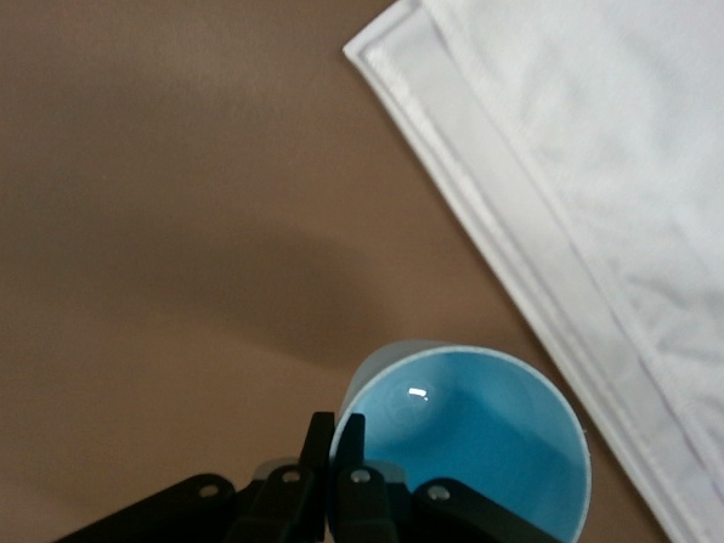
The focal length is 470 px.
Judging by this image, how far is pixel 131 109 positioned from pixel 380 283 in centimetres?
17.5

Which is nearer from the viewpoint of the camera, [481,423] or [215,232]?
[481,423]

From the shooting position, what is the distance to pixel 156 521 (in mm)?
99

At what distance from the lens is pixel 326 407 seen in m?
0.295

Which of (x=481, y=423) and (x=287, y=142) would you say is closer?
(x=481, y=423)

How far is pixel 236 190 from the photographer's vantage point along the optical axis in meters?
0.274

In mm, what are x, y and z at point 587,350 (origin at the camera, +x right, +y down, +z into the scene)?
(132, 46, 274)

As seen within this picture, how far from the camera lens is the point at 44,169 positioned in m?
0.284

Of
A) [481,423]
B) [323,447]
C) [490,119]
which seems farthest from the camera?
[490,119]

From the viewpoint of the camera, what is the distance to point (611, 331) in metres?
0.273

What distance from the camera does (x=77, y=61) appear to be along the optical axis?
26.8 centimetres

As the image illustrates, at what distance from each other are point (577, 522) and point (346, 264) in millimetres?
173

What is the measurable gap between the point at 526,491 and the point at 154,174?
252 mm

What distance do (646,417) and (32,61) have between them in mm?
417

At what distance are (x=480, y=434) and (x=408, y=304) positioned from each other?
0.314ft

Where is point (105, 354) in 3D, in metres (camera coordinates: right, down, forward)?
(-0.166, 0.053, 0.303)

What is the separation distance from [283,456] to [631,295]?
235 millimetres

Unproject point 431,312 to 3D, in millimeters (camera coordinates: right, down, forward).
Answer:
(41, 24, 278)

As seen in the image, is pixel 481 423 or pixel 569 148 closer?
pixel 481 423

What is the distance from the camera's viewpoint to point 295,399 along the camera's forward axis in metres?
0.297

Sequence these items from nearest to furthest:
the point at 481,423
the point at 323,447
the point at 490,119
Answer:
1. the point at 323,447
2. the point at 481,423
3. the point at 490,119

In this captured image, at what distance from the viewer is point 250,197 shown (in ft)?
0.899

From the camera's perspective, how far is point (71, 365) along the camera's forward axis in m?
0.307
